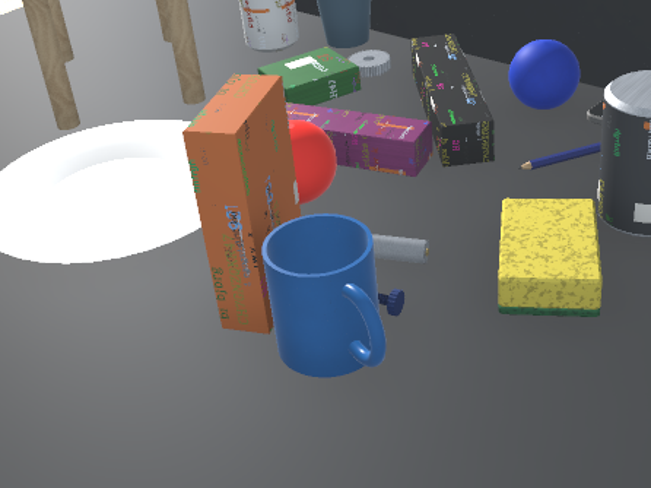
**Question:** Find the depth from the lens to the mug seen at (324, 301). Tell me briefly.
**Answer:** Roughly 61.8 centimetres from the viewpoint.

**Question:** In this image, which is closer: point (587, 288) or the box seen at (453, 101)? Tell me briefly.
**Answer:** Point (587, 288) is closest.

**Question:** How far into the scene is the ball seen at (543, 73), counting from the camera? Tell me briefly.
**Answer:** Close to 89.5 centimetres.

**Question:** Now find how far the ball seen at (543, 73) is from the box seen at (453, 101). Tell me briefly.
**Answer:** roughly 9.0 centimetres

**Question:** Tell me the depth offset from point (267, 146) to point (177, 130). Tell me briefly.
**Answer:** by 28.9 centimetres

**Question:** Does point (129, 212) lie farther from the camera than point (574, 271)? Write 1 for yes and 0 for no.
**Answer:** 1

